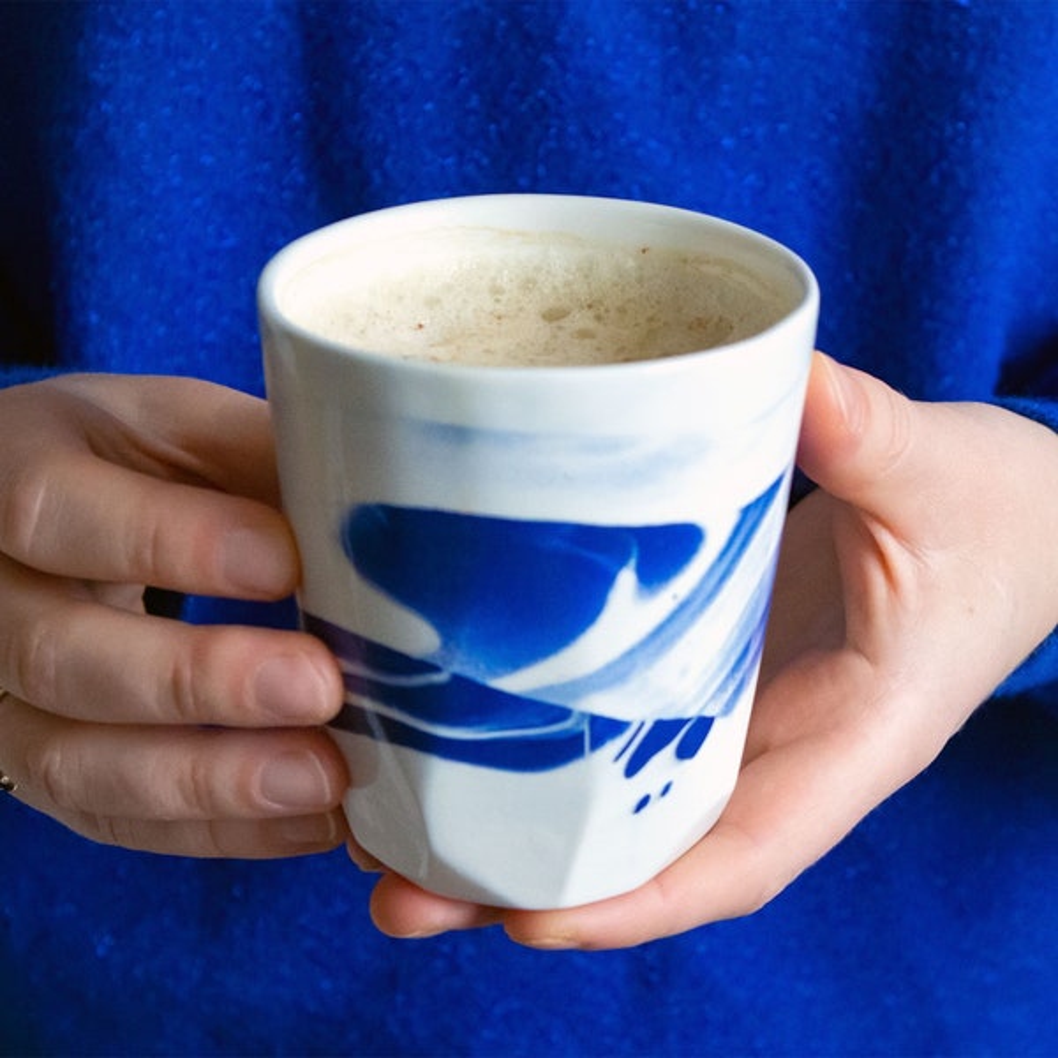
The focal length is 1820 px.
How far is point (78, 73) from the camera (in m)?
0.380
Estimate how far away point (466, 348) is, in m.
0.295
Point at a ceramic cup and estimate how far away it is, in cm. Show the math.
Pixel: (535, 551)
Edge pixels: (524, 196), (545, 905)
Size in pixels = sqrt((545 - 524)**2 + (905 - 196)**2) = 709 px
Actual size ~ 9.9 cm
Distance = focal length * actual size / size in pixels = 1820 * 9.9 / 709 = 25.4 cm
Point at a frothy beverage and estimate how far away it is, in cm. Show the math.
Pixel: (529, 300)
Edge pixels: (283, 297), (787, 304)
Size in pixels = sqrt((787 - 283)**2 + (304 - 297)**2) = 504 px
Actual size ~ 8.2 cm
Distance = focal length * actual size / size in pixels = 1820 * 8.2 / 504 = 29.6 cm
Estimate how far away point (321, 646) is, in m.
0.274
